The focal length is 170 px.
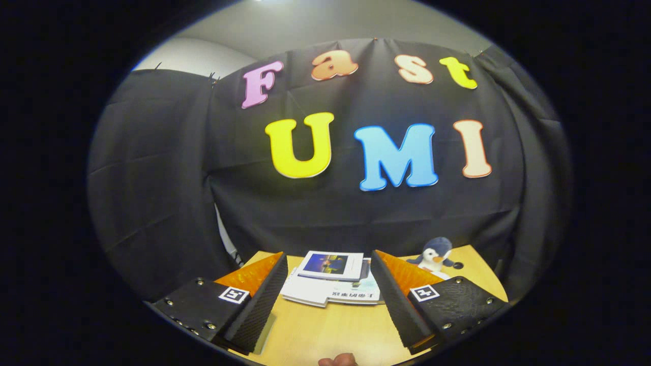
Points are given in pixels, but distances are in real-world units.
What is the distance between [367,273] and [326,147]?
60.4 centimetres

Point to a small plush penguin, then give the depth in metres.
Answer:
(436, 255), 0.414 metres

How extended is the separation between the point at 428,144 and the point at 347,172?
0.39 meters

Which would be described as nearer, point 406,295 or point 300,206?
point 406,295

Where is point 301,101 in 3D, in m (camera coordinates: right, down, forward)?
(-0.142, -0.490, 0.696)

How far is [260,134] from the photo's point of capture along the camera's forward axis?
76.8 centimetres

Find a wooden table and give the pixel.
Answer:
(335,330)

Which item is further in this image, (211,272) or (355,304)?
(211,272)

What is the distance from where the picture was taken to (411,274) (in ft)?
0.32

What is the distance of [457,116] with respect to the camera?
0.53 metres

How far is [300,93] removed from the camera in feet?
2.26

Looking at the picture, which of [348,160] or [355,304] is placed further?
[348,160]

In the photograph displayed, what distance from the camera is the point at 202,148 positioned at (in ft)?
2.53

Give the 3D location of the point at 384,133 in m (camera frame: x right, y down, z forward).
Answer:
(0.226, -0.271, 0.641)

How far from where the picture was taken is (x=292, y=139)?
73.6 cm

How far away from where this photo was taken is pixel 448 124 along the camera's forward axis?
554 millimetres

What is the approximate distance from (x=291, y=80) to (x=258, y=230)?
37.86 inches

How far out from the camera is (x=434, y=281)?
8.0 cm

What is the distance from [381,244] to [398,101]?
2.466 feet
